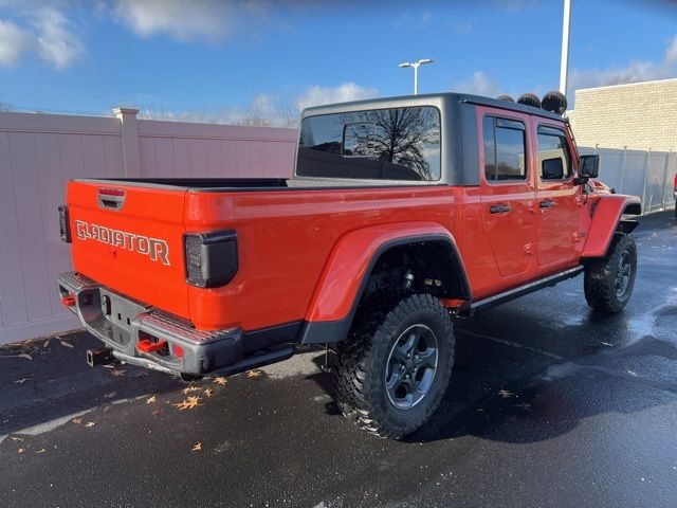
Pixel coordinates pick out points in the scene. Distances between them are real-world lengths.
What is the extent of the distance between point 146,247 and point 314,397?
1.77 metres

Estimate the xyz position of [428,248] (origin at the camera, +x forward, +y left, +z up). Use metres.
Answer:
(3.29, -0.59, 0.04)

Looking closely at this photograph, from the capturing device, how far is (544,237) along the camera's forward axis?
4.31 meters

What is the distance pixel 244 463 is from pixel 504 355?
2602 mm

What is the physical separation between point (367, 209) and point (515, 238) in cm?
168

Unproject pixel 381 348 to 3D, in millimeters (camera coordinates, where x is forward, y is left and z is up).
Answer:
(2895, -247, -546)

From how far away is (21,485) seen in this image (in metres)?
2.73

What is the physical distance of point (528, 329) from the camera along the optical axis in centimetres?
521

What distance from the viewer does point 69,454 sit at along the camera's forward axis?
119 inches

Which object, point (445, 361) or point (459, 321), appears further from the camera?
point (459, 321)

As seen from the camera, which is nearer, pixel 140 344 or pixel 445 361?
pixel 140 344

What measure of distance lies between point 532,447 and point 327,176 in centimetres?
261

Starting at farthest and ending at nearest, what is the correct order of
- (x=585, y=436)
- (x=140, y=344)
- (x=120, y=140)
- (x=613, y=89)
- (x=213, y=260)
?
(x=613, y=89) > (x=120, y=140) > (x=585, y=436) > (x=140, y=344) > (x=213, y=260)

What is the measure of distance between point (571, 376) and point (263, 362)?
276cm

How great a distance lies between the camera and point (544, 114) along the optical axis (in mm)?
4371

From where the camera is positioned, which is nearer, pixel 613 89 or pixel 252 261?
pixel 252 261

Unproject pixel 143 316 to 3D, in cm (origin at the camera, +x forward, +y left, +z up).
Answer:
(258, 101, -32)

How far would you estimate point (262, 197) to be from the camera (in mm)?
2328

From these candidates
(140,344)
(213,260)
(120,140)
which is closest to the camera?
(213,260)

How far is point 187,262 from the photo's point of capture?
90.4 inches

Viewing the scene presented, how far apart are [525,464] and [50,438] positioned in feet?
9.59

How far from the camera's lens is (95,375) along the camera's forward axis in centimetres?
414

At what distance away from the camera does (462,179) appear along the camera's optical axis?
3408 mm
